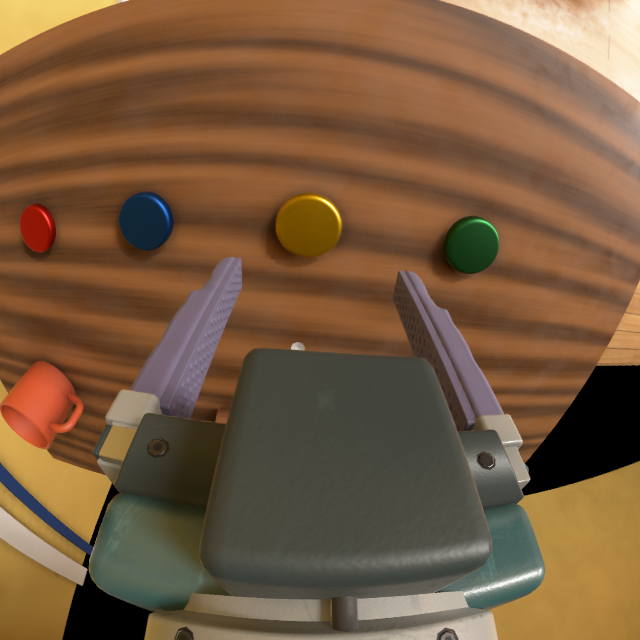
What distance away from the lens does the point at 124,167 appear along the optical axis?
8.51 inches

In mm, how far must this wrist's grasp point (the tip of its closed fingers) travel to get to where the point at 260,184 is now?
113

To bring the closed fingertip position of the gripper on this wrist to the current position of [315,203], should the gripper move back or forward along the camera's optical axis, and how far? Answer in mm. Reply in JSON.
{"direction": "forward", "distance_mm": 64}

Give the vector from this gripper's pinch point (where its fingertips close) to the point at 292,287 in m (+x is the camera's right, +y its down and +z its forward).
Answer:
(-0.023, -0.006, 0.114)

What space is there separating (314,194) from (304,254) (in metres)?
0.05

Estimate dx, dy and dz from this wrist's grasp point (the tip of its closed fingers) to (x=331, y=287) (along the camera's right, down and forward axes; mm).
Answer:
(10, -6, 114)

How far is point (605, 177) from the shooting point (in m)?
0.21

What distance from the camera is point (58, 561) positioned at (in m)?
0.54

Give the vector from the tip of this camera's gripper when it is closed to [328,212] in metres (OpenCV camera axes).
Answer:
(0.007, -0.059, 0.068)

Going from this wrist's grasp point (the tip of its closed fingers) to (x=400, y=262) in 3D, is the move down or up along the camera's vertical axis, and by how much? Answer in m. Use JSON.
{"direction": "up", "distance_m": 0.027}

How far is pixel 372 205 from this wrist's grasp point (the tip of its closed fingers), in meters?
0.11

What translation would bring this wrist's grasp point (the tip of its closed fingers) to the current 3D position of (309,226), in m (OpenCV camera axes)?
(-0.008, -0.049, 0.074)

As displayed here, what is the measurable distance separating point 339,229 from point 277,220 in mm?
48

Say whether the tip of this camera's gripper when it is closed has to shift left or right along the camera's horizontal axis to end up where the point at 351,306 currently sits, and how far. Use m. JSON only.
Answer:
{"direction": "right", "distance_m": 0.029}

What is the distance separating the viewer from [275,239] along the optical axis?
257 mm

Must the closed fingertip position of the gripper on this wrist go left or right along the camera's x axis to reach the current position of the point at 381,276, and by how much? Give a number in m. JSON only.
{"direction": "right", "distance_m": 0.053}

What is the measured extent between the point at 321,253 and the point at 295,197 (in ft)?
0.16

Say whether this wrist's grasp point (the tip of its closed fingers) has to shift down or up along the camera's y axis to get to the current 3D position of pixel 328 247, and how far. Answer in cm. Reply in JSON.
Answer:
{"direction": "up", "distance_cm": 3.5}

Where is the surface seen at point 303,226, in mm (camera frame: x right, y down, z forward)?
(-13, -71, 241)

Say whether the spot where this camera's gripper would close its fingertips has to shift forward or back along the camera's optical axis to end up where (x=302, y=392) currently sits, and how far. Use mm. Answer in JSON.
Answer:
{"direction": "back", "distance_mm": 124}
